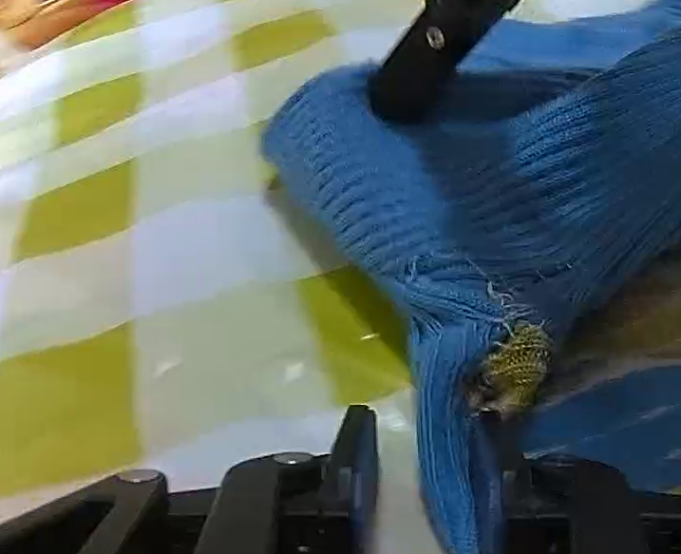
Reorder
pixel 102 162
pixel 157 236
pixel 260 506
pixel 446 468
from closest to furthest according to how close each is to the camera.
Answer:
pixel 260 506 < pixel 446 468 < pixel 157 236 < pixel 102 162

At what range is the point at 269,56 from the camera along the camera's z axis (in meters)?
0.37

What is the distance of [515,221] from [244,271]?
92mm

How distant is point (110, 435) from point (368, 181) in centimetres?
10.5

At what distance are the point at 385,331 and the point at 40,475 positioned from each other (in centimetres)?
10.9

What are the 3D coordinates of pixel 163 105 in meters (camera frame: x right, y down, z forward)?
(-0.094, -0.088, 0.356)

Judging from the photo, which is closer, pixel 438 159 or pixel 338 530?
pixel 338 530

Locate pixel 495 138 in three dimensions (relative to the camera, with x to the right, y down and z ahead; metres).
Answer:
(0.048, -0.043, 0.214)

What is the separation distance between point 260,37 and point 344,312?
23.7 cm

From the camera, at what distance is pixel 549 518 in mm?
93

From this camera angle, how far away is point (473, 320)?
0.550ft

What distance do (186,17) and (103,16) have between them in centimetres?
7.6

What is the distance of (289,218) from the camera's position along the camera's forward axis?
25.4cm

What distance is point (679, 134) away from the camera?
0.647ft

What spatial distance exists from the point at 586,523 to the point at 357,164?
14.7 cm

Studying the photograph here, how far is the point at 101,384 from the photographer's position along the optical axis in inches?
8.23

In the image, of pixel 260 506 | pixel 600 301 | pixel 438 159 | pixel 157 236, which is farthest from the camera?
pixel 157 236

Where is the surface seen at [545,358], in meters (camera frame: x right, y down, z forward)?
(0.048, 0.019, 0.161)

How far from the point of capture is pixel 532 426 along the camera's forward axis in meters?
0.16

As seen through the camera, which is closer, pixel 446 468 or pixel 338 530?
pixel 338 530

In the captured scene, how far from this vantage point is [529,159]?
0.671 feet

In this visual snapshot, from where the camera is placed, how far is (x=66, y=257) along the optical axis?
26.5 cm

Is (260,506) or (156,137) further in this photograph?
(156,137)
